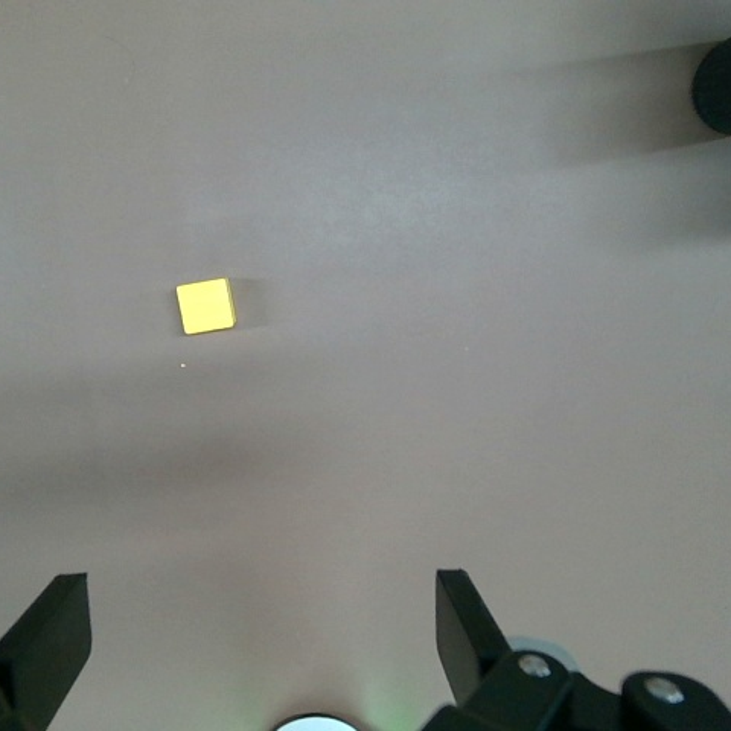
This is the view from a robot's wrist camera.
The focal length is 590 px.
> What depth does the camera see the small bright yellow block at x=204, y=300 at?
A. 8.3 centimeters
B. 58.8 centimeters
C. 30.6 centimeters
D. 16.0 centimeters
B
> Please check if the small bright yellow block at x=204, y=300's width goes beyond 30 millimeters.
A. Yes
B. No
A
